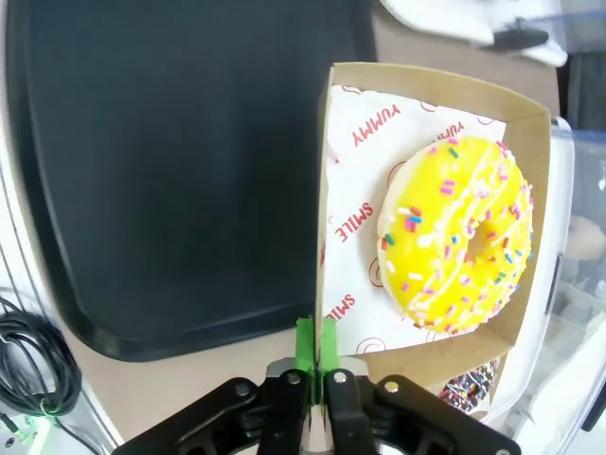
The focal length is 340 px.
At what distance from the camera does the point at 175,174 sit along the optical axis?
21.7 centimetres

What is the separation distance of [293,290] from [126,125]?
0.175 metres

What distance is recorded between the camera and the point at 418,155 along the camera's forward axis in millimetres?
120

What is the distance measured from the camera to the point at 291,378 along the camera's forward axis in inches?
3.94

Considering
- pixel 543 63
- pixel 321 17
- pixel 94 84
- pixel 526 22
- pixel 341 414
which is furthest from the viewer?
pixel 543 63

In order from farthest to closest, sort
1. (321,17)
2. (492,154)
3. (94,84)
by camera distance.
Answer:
(321,17) > (94,84) > (492,154)

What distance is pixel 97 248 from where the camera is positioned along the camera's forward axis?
210mm

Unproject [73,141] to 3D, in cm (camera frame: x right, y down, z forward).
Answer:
(-15.4, -6.2, 18.6)

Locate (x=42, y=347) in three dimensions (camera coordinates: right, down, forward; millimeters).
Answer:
(-320, 138, 314)

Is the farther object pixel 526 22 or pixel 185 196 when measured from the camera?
pixel 526 22

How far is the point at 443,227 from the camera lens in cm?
11.3

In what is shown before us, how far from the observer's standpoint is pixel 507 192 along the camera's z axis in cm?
12.1

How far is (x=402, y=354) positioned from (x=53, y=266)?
0.234 meters

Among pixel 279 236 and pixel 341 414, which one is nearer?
pixel 341 414

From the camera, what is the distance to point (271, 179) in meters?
0.240

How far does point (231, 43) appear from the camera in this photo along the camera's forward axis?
0.668ft

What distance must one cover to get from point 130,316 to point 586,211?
0.535 m

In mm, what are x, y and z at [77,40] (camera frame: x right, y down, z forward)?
(-153, -131, 166)

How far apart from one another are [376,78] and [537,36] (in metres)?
0.245

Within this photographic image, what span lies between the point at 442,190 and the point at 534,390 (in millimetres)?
574

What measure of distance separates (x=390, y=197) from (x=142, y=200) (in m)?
0.168

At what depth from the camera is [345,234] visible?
137 millimetres

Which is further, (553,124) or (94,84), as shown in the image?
(553,124)
